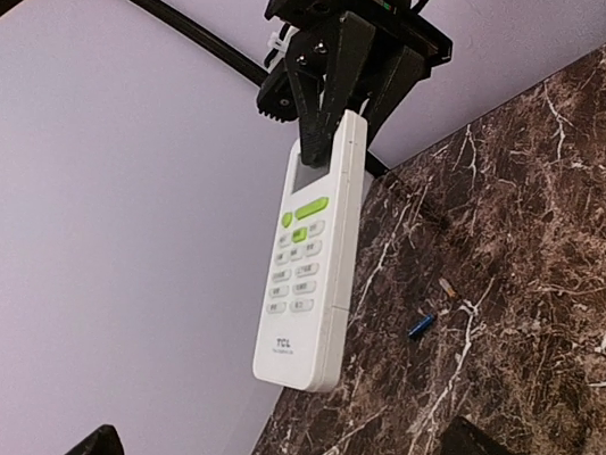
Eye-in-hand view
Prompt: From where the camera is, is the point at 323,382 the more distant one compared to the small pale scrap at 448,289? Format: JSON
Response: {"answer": false}

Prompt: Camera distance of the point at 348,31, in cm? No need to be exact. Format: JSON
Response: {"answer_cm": 17}

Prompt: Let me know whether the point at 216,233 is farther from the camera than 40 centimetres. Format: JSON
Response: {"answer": true}

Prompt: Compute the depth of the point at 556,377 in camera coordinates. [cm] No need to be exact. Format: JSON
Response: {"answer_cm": 27}

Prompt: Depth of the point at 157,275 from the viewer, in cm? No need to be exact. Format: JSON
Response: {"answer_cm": 64}

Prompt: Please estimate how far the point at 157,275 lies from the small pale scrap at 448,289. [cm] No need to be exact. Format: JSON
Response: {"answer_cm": 47}

